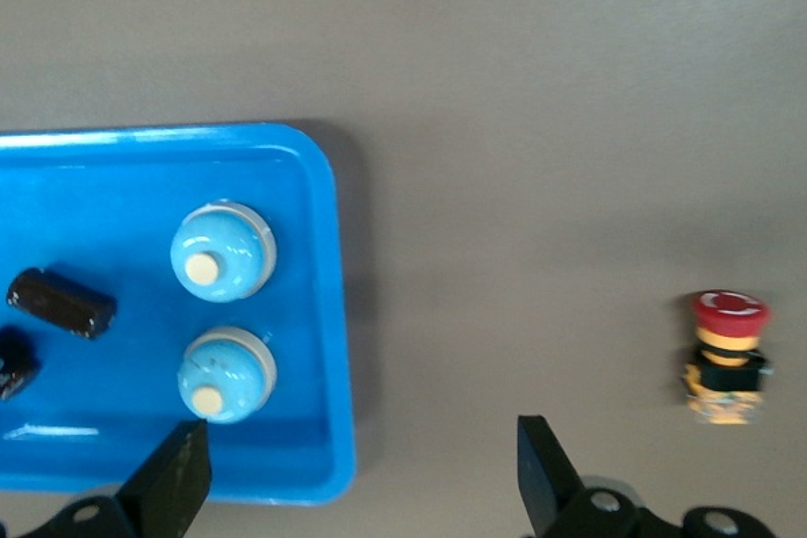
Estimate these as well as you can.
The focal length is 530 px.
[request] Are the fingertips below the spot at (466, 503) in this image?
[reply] No.
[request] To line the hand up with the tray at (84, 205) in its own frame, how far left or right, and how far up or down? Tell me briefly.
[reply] It's 19.9 cm left and 5.8 cm up.
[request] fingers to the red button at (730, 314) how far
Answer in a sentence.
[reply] The red button at (730, 314) is located 24.5 cm from the end effector's fingertips.
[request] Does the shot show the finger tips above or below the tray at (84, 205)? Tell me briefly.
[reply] In the shot, the finger tips are below the tray at (84, 205).
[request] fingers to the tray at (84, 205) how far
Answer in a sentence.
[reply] The tray at (84, 205) is located 28.7 cm from the end effector's fingertips.
